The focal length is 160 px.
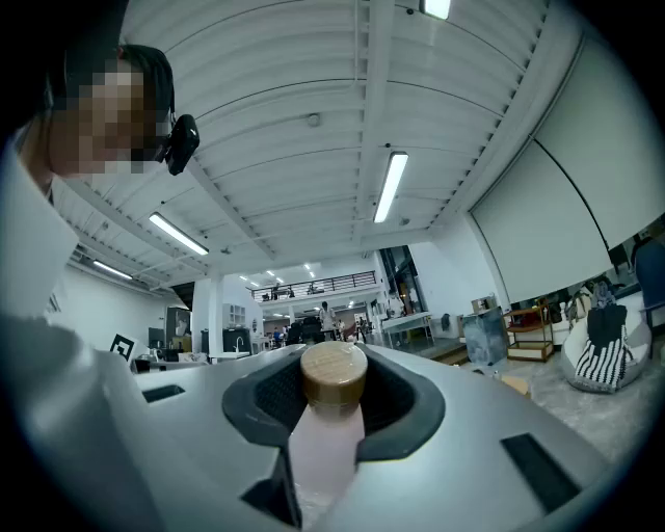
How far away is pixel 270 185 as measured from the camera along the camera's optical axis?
1.841 metres

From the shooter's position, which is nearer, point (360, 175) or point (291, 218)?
point (360, 175)

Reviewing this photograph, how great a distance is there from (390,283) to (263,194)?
19.475 feet

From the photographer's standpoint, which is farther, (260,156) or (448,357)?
(448,357)

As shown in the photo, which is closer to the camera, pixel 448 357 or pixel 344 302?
pixel 448 357

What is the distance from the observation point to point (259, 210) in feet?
7.253

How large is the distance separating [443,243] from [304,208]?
3147 millimetres

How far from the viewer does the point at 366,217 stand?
285.4cm

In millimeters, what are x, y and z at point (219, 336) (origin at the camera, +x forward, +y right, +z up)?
(2889, -2644, -1570)

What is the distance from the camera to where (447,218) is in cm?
285.4

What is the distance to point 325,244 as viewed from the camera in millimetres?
3507

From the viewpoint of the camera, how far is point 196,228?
2145 millimetres

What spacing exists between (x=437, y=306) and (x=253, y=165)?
4855mm

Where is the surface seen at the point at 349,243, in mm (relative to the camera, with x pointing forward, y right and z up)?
(3529, 298, 530)

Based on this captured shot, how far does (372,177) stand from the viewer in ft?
6.535

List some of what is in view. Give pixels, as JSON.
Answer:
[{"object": "pale pink container", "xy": [323, 457]}, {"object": "round wooden lid", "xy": [335, 372]}]

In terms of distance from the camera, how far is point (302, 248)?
349.0 cm

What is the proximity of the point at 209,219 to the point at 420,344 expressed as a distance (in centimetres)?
511.9
